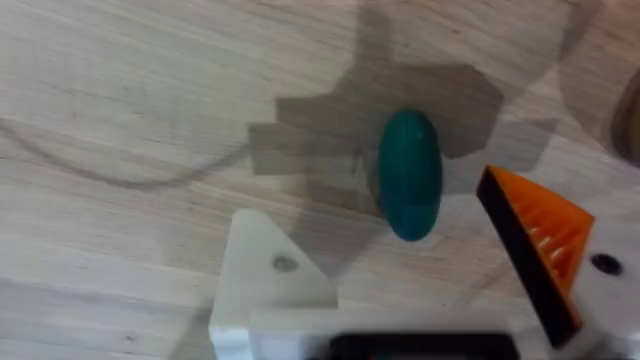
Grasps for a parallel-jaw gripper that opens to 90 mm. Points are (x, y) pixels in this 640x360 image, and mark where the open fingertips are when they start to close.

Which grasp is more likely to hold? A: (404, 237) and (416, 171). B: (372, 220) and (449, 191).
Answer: B

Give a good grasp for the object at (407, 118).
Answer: [[355, 176], [449, 159]]

